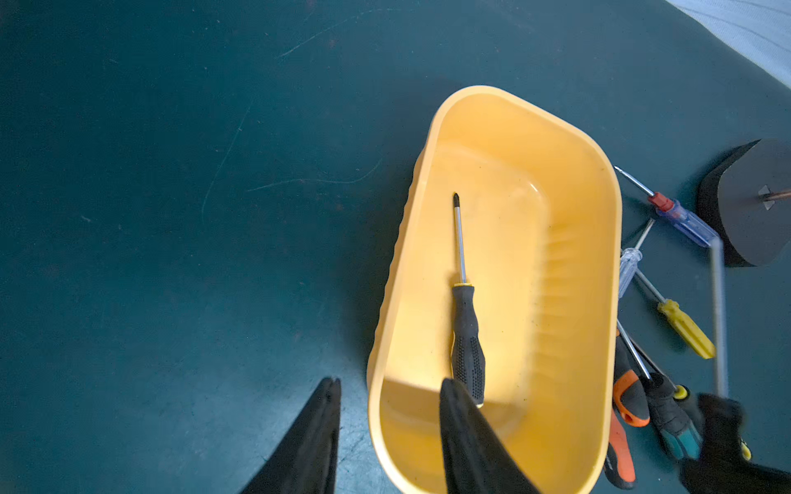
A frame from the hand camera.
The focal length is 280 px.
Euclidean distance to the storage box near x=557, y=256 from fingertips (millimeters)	207
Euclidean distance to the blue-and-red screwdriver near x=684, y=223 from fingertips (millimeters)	393
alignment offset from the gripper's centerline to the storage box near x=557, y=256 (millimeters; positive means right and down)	143, 32
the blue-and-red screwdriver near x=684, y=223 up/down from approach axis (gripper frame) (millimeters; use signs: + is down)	34
